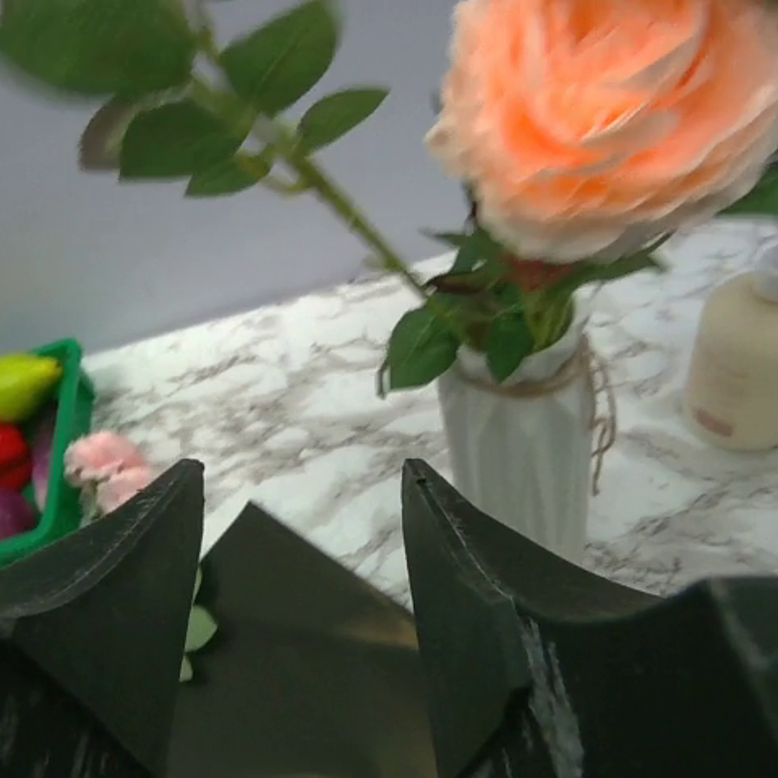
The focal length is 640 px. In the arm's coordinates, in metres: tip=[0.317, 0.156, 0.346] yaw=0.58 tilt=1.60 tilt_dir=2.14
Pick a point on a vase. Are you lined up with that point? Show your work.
Vase: pixel (519, 430)
Spot straight below the gripper: (476, 770)
Error right in the image ≈ 0.060 m
Error up in the image ≈ 0.102 m
Image right, in the arm's axes = (cos(yaw), sin(yaw)) = (cos(0.58), sin(0.58)) = (0.836, 0.548)
Image up, in the arm's axes = (-sin(yaw), cos(yaw)) = (-0.548, 0.836)
Move = error right × image right + error up × image up = 0.060 × (0.836, 0.548) + 0.102 × (-0.548, 0.836) = (-0.006, 0.118) m
New position = tip + move = (0.317, 0.156) + (-0.006, 0.118) = (0.311, 0.274) m
Distance to move = √((-0.006)² + 0.118²) = 0.118 m
Lined up (within 0.02 m)? 0.118 ≥ 0.02, so no
